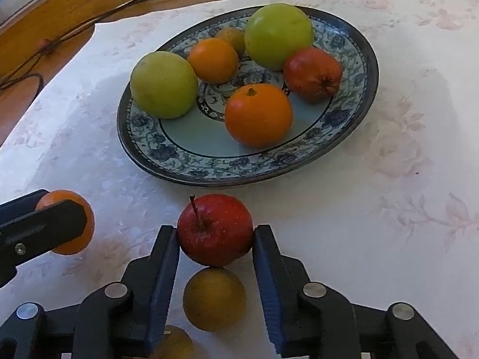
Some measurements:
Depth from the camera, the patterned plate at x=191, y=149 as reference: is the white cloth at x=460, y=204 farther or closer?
closer
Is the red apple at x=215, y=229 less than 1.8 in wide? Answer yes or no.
yes
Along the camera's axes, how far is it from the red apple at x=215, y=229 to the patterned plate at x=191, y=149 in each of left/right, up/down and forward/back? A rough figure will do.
1 in to the left / 1 in up / 3 in forward
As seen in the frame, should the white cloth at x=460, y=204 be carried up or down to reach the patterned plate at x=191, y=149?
up
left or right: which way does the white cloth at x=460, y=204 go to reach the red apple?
left
